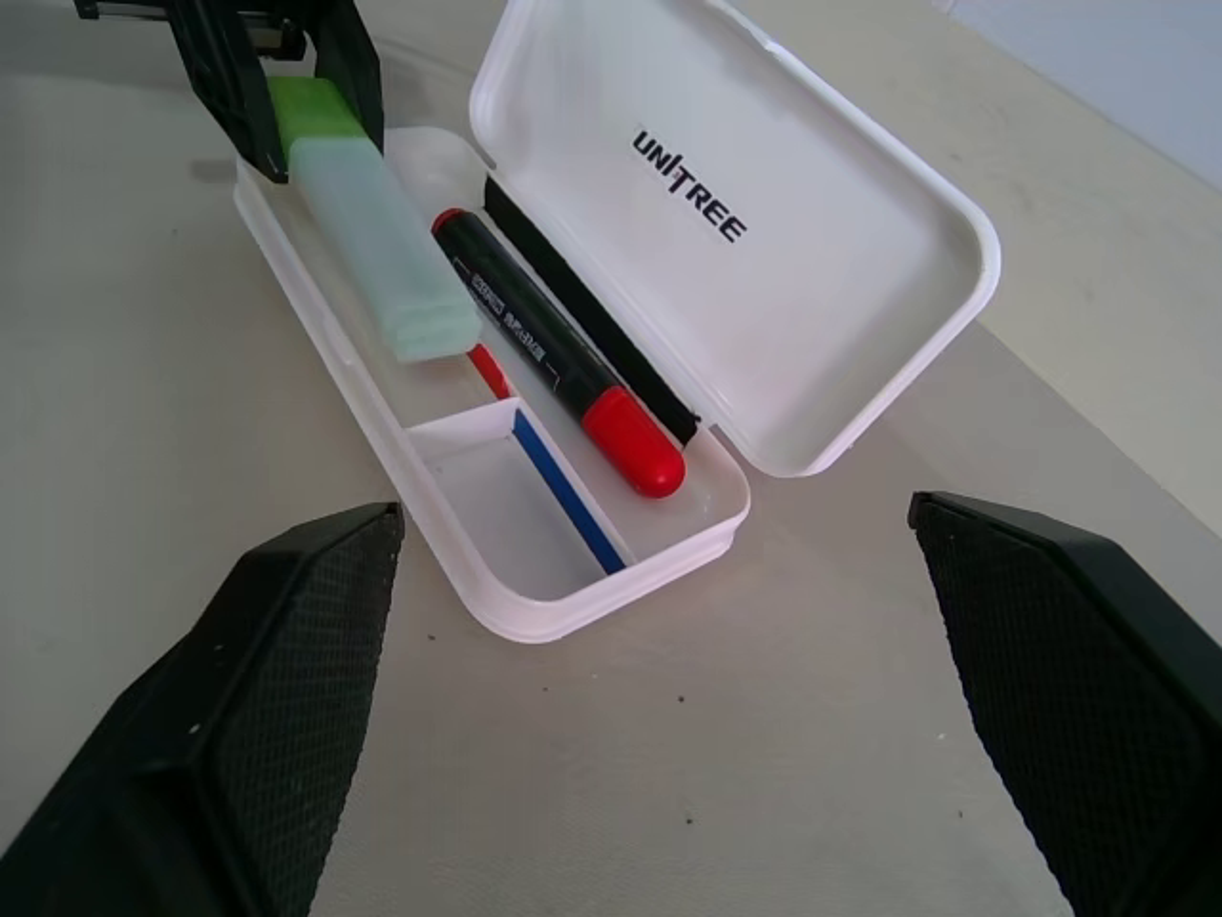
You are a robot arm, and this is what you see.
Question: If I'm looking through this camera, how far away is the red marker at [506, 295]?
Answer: 247 mm.

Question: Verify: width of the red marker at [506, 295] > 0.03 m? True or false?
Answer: False.

